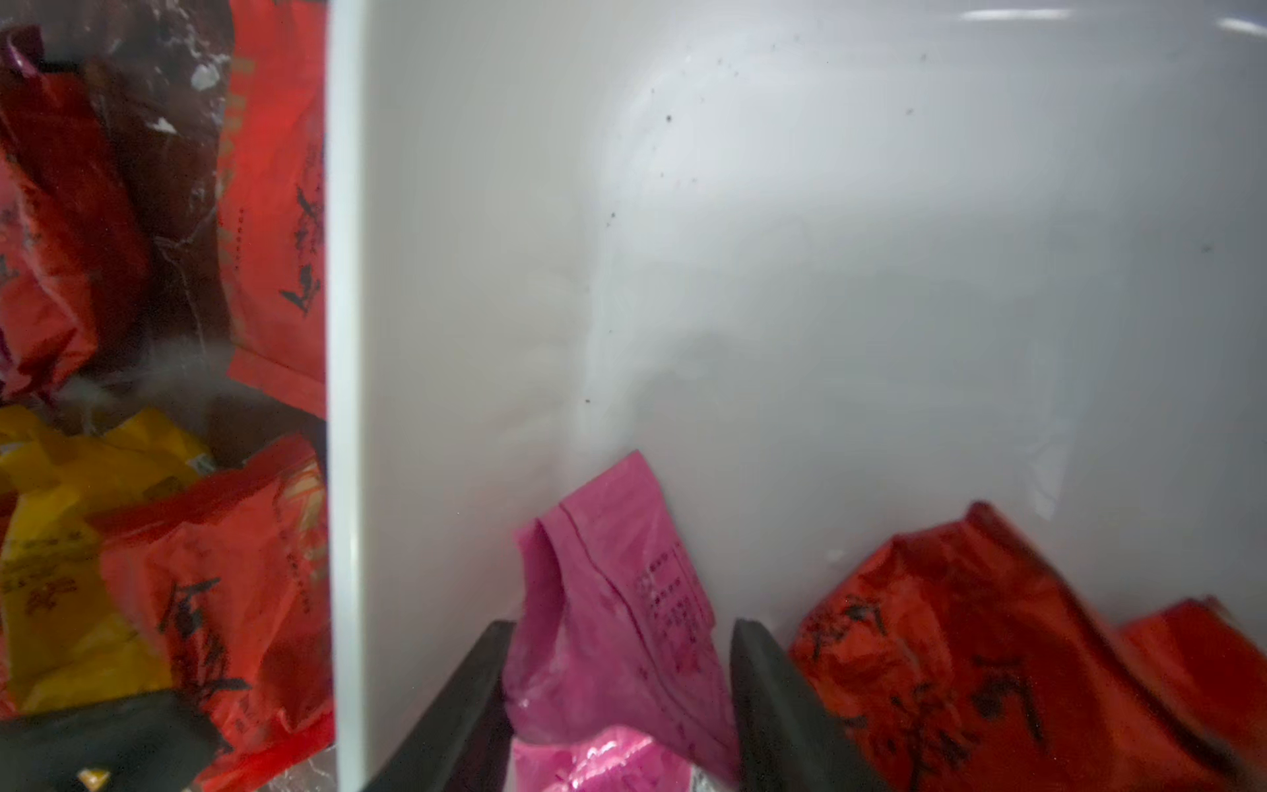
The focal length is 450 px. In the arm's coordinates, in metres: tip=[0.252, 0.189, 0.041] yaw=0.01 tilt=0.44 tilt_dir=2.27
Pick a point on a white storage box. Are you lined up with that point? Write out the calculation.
White storage box: pixel (860, 254)
Spot straight below the gripper: (625, 643)
Offset right in the image ≈ 0.046 m
Offset up in the image ≈ 0.078 m
Image right, in the arm's axes = (cos(yaw), sin(yaw)) = (cos(0.01), sin(0.01)) = (1.000, 0.010)
Image up, in the arm's axes = (-sin(yaw), cos(yaw)) = (-0.010, 1.000)
Move = offset right · image right + offset up · image up = 0.046 · (1.000, 0.010) + 0.078 · (-0.010, 1.000) = (0.045, 0.078) m
Target = tip + move = (0.252, 0.189) + (0.045, 0.078) = (0.297, 0.267) m
Length of the move = √(0.045² + 0.078²) = 0.090 m
Lined up (within 0.02 m)? 0.090 ≥ 0.02, so no
